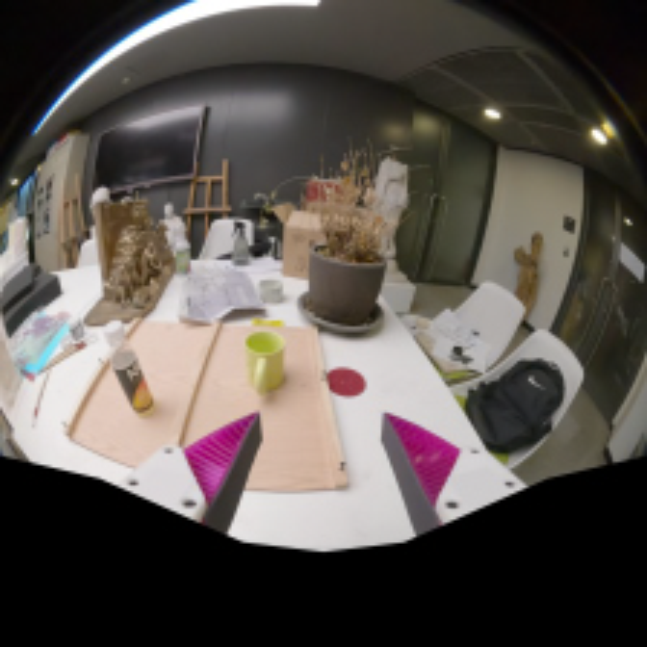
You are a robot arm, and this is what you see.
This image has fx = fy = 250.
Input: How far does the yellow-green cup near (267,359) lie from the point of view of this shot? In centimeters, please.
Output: 44.8 cm
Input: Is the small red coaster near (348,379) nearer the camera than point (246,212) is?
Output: yes
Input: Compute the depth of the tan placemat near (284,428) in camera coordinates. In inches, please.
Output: 16.5 in
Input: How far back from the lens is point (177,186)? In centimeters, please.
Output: 202.6 cm
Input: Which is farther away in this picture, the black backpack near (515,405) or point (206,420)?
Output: the black backpack near (515,405)
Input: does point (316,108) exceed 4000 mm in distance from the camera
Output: no
